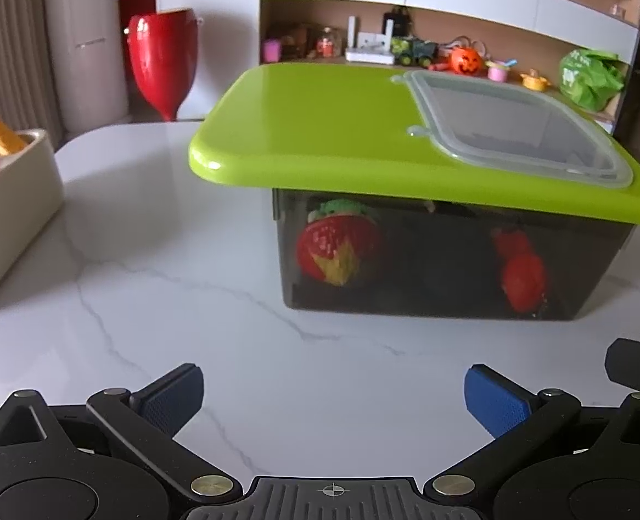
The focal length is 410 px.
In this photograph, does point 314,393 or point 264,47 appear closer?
point 314,393

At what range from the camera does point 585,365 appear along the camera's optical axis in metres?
0.321

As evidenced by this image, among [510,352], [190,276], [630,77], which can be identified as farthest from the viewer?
[630,77]

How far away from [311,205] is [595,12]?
2.037m

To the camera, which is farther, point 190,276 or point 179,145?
point 179,145

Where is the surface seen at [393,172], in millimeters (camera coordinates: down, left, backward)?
(-55, -45, -250)

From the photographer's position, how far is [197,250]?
428mm

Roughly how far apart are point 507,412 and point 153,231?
1.412ft

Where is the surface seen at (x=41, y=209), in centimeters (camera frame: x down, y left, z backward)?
(-6.6, 35.1, -43.1)

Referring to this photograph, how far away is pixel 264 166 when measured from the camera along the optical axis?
0.253 m

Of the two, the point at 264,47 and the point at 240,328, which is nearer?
the point at 240,328

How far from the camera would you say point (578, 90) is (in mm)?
1657

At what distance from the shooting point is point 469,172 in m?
0.251

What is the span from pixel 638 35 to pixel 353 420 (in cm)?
228.0

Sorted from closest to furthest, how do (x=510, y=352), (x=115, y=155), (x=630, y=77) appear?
(x=510, y=352), (x=115, y=155), (x=630, y=77)

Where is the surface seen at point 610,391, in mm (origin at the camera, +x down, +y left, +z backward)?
(119, -267, -296)

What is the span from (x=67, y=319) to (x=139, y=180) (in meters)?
0.266

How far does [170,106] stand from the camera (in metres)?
1.473

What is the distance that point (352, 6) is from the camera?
1.752 meters

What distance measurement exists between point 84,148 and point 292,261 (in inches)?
21.46

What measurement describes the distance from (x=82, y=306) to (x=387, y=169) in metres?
0.313

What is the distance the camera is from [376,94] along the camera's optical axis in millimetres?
345

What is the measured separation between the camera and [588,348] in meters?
0.337
